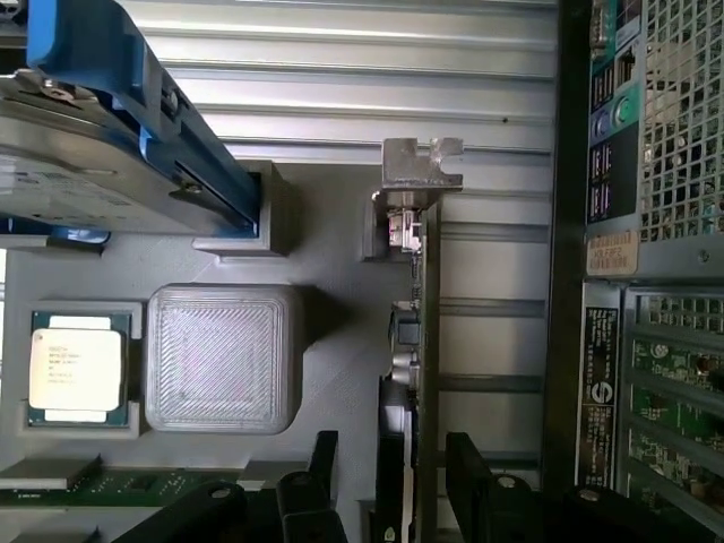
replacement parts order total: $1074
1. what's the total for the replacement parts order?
it's $1074.
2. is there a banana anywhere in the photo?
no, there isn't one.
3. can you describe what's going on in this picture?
a black gripper is reaching toward an upright circuit card with a metal bracket in a grey fixture. computer parts are laid out around it on a ribbed metal surface, and there's a computer case along the right side.
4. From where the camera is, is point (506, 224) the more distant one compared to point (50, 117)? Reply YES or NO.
YES.
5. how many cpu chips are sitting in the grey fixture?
there's one cpu chip in the fixture.
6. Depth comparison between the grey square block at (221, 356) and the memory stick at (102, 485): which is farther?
memory stick
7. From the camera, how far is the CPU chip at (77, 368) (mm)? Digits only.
202
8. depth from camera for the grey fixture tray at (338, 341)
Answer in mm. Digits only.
221
